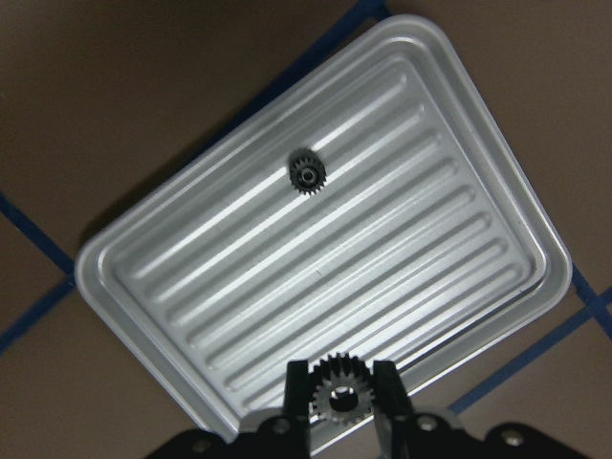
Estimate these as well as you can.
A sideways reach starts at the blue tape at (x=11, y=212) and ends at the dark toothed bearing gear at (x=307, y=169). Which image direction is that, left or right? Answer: right
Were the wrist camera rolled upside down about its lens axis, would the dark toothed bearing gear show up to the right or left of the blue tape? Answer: left
